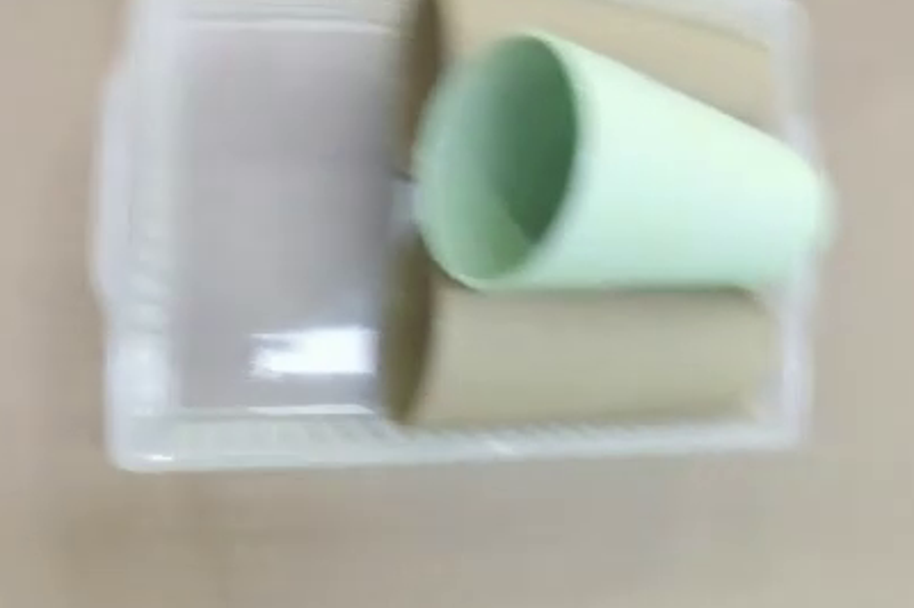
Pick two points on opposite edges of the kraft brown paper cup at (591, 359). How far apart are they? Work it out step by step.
Real size ≈ 17.5 cm
Opposite edges: (382, 329), (759, 384)
Apparent size = √((759 - 382)² + (384 - 329)²) = 381 px
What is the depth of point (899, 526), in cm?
46.9
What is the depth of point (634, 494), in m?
0.42
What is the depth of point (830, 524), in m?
0.45
